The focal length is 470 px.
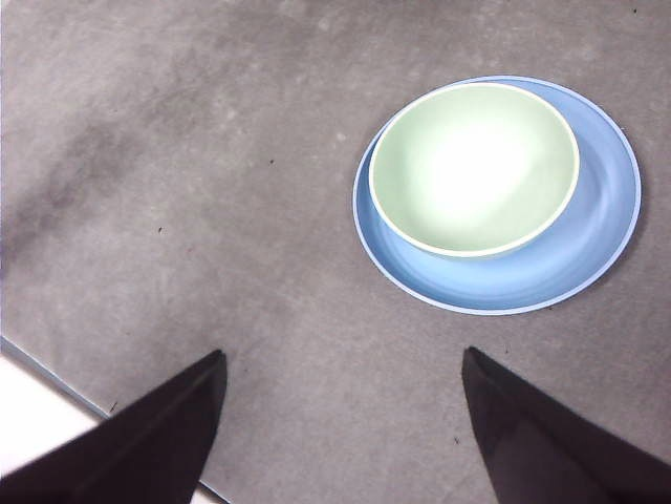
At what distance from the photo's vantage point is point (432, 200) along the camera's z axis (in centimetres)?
38.2

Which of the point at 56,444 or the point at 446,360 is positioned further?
the point at 56,444

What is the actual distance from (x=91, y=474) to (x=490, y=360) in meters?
0.084

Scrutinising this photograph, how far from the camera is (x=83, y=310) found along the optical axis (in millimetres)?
426

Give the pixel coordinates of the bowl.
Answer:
(472, 169)

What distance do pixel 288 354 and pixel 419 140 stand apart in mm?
196

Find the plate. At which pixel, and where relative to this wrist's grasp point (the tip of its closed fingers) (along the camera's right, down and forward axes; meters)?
(603, 236), offset (0.178, -0.039, 0.204)

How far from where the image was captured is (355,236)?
0.388 m

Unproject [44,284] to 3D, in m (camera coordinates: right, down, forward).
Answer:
(-0.284, 0.032, 0.450)

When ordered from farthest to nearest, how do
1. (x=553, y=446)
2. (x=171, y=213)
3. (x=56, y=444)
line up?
(x=171, y=213)
(x=56, y=444)
(x=553, y=446)

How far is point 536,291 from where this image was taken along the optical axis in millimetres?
324

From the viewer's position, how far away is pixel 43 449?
1.241 feet

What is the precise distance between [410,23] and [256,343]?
34.0 cm

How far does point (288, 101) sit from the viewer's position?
0.466m

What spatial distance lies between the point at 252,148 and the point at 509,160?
0.766 ft

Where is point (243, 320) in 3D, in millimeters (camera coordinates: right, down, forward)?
(-81, 56, 381)

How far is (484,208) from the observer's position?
36.8cm

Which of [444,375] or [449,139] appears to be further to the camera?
[449,139]

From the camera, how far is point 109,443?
79mm
